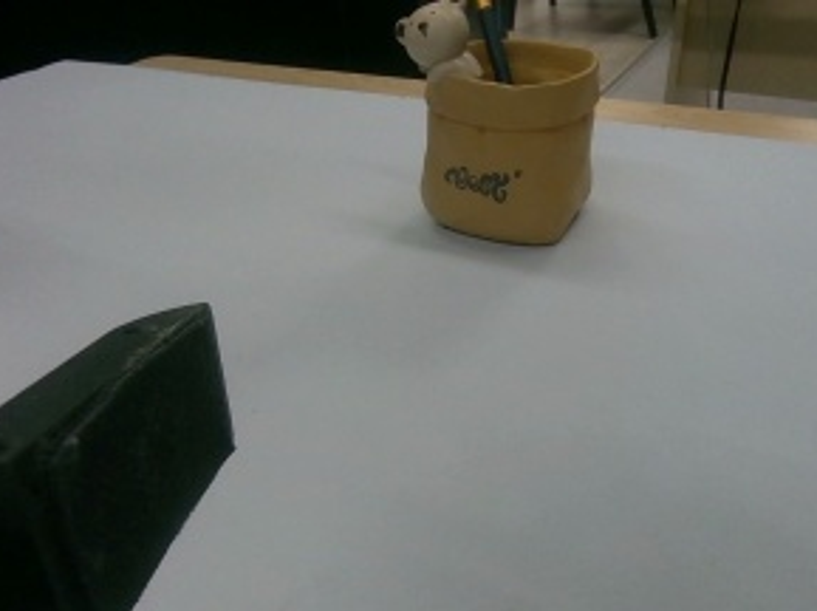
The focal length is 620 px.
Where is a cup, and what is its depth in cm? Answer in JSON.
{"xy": [507, 168], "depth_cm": 27.2}
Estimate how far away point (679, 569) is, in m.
0.163
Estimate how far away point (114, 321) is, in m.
0.270
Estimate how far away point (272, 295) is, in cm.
27.9
